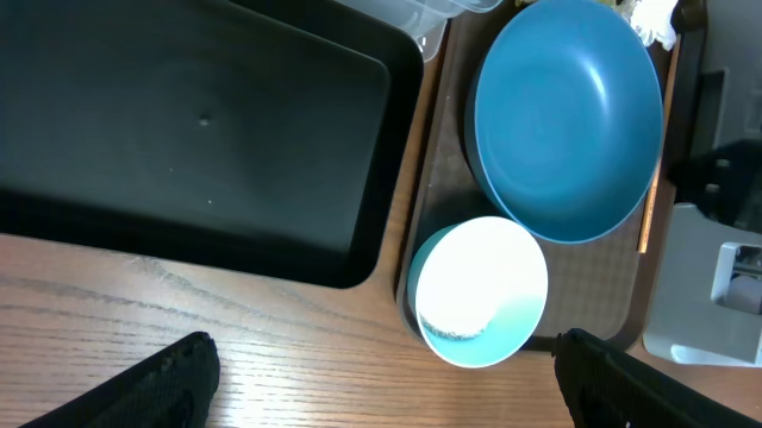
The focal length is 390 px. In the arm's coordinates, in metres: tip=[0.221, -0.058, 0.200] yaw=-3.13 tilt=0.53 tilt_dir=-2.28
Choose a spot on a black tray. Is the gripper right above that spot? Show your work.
Black tray: pixel (207, 114)
Where the gripper would land: (281, 242)
Gap right in the image ≈ -0.050 m
Gap up in the image ≈ 0.091 m
Image right, in the arm's axes = (cos(yaw), sin(yaw)) = (cos(-3.13), sin(-3.13)) = (-1.000, -0.012)
Image up, in the arm's axes = (-sin(yaw), cos(yaw)) = (0.012, -1.000)
Move = gap right · image right + gap up · image up = -0.050 · (-1.000, -0.012) + 0.091 · (0.012, -1.000) = (0.051, -0.090) m
Target = tip + move = (0.221, -0.058) + (0.051, -0.090) = (0.272, -0.148) m
Length of the move = √(0.051² + (-0.090)²) = 0.103 m
Lined up (within 0.02 m)? 0.103 ≥ 0.02, so no
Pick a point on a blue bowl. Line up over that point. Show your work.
Blue bowl: pixel (564, 125)
Where the gripper would land: (281, 242)
Gap right in the image ≈ 0.260 m
Gap up in the image ≈ 0.103 m
Image right, in the arm's axes = (cos(yaw), sin(yaw)) = (cos(-3.13), sin(-3.13)) = (-1.000, -0.012)
Image up, in the arm's axes = (-sin(yaw), cos(yaw)) = (0.012, -1.000)
Move = gap right · image right + gap up · image up = 0.260 · (-1.000, -0.012) + 0.103 · (0.012, -1.000) = (-0.259, -0.106) m
Target = tip + move = (0.221, -0.058) + (-0.259, -0.106) = (-0.038, -0.164) m
Length of the move = √((-0.259)² + (-0.106)²) = 0.280 m
Lined up already (within 0.02 m)? 0.280 ≥ 0.02, so no
